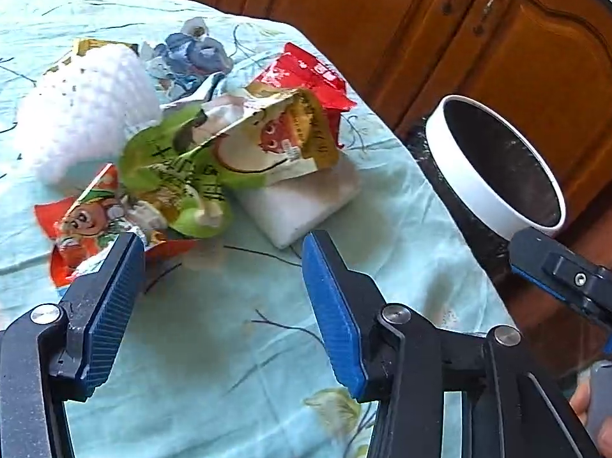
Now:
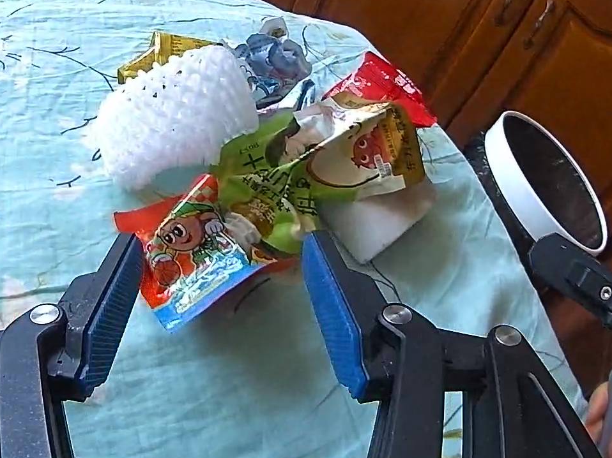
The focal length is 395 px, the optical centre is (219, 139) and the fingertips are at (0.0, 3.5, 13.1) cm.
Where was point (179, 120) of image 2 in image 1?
[82, 115]
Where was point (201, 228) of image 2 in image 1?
[104, 213]
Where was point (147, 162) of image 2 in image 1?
[58, 156]
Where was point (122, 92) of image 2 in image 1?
[35, 93]
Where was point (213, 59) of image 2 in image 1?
[112, 56]
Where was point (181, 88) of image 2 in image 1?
[83, 86]
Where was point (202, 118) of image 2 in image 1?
[102, 113]
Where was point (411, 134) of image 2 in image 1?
[323, 119]
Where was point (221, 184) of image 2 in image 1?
[128, 174]
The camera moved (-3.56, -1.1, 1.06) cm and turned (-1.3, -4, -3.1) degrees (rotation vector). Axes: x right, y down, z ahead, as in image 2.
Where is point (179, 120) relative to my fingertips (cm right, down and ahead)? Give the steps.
In image 1: (82, 115)
Lens distortion: too large to triangulate
Estimated depth ~ 18.2 cm
Right of the camera = (x - centre x) * depth / focal length = (179 - 219) * 18.2 / 395 = -1.8 cm
Down from the camera = (y - centre y) * depth / focal length = (120 - 139) * 18.2 / 395 = -0.9 cm
From the fingertips = (right, down, depth) - fingertips = (-1.8, -0.9, 18.2) - (0.0, 3.5, 13.1) = (-1.8, -4.4, 5.1) cm
Between the fingers? no
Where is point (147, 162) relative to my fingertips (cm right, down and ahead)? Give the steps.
In image 1: (58, 156)
Lens distortion: too large to triangulate
Estimated depth ~ 18.8 cm
Right of the camera = (x - centre x) * depth / focal length = (147 - 219) * 18.8 / 395 = -3.4 cm
Down from the camera = (y - centre y) * depth / focal length = (162 - 139) * 18.8 / 395 = 1.1 cm
From the fingertips = (right, down, depth) - fingertips = (-3.4, 1.1, 18.8) - (0.0, 3.5, 13.1) = (-3.4, -2.4, 5.7) cm
Between the fingers? no
